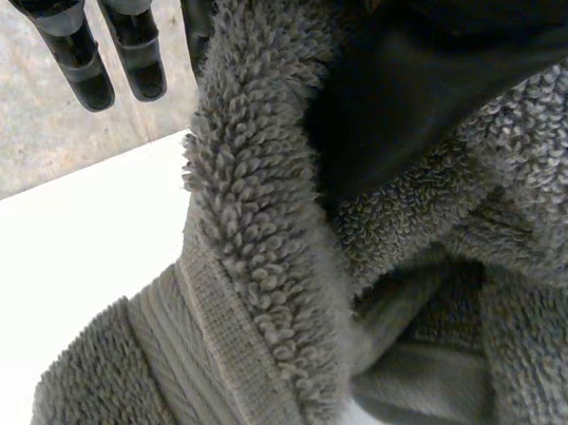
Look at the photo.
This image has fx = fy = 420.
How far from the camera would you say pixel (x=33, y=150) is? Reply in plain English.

The camera is separated from pixel (x=33, y=150) by 51.8 cm.

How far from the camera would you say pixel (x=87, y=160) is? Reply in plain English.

The camera is separated from pixel (x=87, y=160) by 55.8 cm.

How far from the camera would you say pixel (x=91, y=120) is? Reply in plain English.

The camera is separated from pixel (x=91, y=120) by 55.2 cm.

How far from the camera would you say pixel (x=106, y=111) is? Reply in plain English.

The camera is separated from pixel (x=106, y=111) by 56.1 cm.

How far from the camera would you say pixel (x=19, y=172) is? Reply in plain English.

The camera is separated from pixel (x=19, y=172) by 51.5 cm.

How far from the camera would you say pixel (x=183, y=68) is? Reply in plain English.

The camera is separated from pixel (x=183, y=68) by 61.0 cm.

